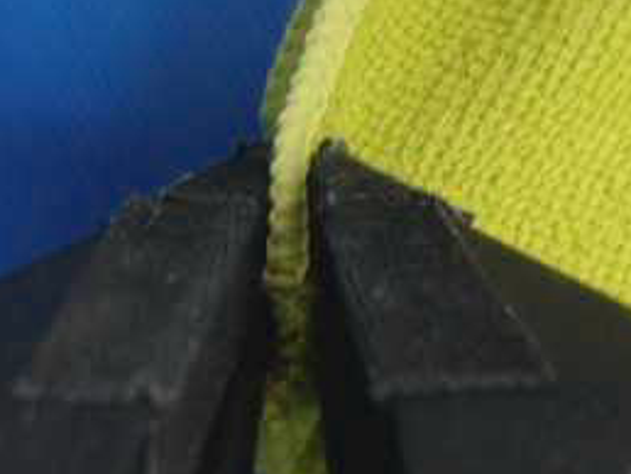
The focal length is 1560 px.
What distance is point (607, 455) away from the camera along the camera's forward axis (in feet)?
0.289

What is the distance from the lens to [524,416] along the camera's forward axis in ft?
0.302

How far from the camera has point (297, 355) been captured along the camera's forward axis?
14.4cm

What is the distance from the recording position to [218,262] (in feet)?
0.388

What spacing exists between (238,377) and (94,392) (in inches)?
1.44

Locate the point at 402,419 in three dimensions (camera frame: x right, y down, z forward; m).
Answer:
(0.005, 0.011, 0.092)

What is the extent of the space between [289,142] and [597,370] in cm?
5.1

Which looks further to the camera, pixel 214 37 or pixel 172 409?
pixel 214 37

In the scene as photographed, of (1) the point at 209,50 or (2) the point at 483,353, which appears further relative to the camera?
(1) the point at 209,50

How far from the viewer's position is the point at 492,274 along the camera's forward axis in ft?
0.383

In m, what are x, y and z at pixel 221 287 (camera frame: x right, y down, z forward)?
(-0.007, 0.004, 0.115)

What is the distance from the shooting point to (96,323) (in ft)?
0.344

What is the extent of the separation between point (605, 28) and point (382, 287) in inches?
2.80

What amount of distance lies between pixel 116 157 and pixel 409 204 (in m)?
0.060

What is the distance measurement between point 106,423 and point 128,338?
0.045 ft

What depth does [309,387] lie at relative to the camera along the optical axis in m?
0.145

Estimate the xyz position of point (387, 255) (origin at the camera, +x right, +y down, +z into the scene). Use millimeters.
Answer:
(6, 1, 121)

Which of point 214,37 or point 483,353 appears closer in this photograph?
point 483,353

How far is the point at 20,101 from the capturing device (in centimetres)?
18.5

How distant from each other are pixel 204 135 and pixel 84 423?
10.0cm

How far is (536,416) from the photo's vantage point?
92 millimetres
